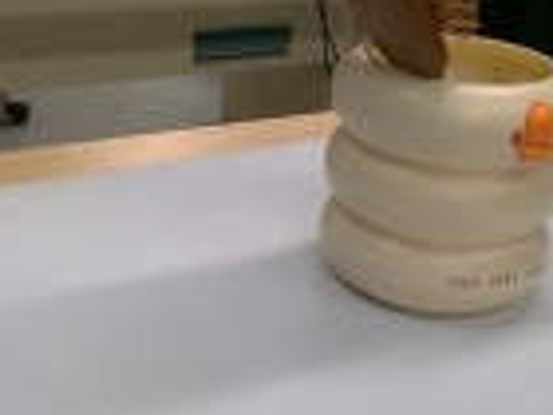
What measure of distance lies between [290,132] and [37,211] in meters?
0.23

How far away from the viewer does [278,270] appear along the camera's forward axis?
38.5cm

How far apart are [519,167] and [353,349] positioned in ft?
0.31

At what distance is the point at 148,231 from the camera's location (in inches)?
16.21

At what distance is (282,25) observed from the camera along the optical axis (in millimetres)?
1705

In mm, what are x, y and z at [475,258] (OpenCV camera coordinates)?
(80, 21, 342)

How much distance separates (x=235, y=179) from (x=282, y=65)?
1.32m

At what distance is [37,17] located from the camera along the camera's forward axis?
1473mm

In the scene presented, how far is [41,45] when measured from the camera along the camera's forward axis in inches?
58.89

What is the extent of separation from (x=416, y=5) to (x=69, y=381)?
0.587 feet

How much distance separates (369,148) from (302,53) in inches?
56.83

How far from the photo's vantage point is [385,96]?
327 mm

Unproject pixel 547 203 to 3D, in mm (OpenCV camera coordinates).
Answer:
(110, -1, 346)

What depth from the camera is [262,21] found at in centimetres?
168.1

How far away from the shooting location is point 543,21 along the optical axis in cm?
152.6

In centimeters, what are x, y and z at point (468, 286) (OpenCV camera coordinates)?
(7.7, 3.2, 34.4)

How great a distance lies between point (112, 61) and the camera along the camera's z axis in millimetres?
1571

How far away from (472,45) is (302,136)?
22.7 cm
